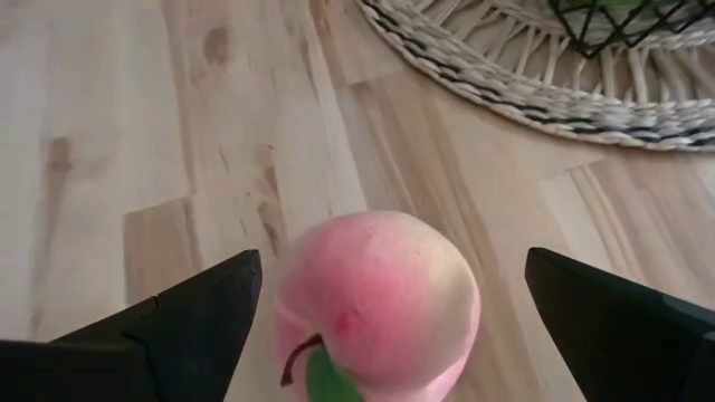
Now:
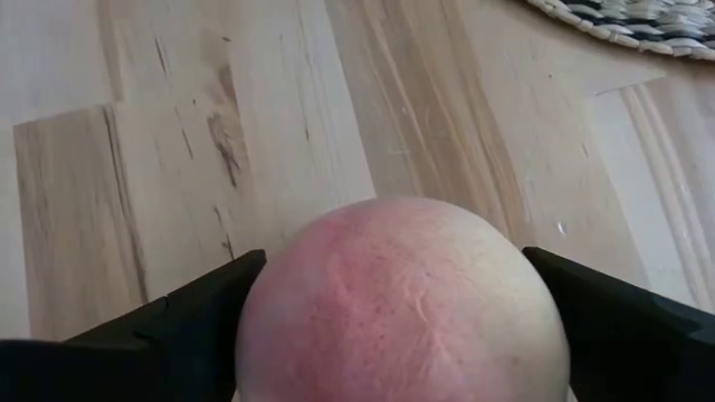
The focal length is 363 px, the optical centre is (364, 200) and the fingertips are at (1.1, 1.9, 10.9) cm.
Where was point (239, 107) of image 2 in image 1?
[281, 197]
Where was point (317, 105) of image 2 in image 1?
[338, 193]
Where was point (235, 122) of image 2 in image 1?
[277, 208]
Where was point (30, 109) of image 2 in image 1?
[133, 201]
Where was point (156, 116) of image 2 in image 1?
[221, 205]
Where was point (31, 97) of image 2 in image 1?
[135, 194]
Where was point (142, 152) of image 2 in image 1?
[210, 232]
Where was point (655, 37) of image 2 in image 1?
[589, 131]
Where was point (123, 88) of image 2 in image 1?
[197, 184]
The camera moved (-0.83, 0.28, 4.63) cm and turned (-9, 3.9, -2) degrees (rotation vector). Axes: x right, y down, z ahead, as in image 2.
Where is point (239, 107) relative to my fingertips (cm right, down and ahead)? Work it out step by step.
In image 1: (281, 197)
Lens distortion: small
Corrected for the turn = (281, 197) rotated by (9, -3.9, 2) degrees = (254, 135)
Disparity in y = 135 - 107 = 28 px
Pixels from centre = 135 - 200 = -65 px
Depth = (focal length * move down - pixels from centre * move ahead) / disparity = (363 * 0.28 - (-65) * 4.63) / 28 = (101.64 - (-300.95)) / 28 = 402.59 / 28 = 14.4 cm
Right of the camera = (x - centre x) * depth / focal length = (239 - 364) * 14.4 / 363 = -5.0 cm
Down from the camera = (y - centre y) * depth / focal length = (107 - 200) * 14.4 / 363 = -3.7 cm
From the fingertips = (right, down, depth) - fingertips = (-5.0, -3.7, 14.4) - (1.1, 1.9, 10.9) = (-6.1, -5.6, 3.5) cm
Is that point where the fingertips would close? no
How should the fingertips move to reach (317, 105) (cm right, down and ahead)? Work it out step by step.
In image 1: (338, 193)
Lens distortion: small
Corrected for the turn = (338, 193) rotated by (9, -3.9, 2) degrees = (314, 134)
Disparity in y = 134 - 105 = 29 px
Pixels from centre = 134 - 200 = -66 px
Depth = (focal length * move down - pixels from centre * move ahead) / disparity = (363 * 0.28 - (-66) * 4.63) / 29 = (101.64 - (-305.58)) / 29 = 407.22 / 29 = 14.0 cm
Right of the camera = (x - centre x) * depth / focal length = (317 - 364) * 14.0 / 363 = -1.8 cm
Down from the camera = (y - centre y) * depth / focal length = (105 - 200) * 14.0 / 363 = -3.7 cm
From the fingertips = (right, down, depth) - fingertips = (-1.8, -3.7, 14.0) - (1.1, 1.9, 10.9) = (-2.9, -5.6, 3.1) cm
Is that point where the fingertips would close? no
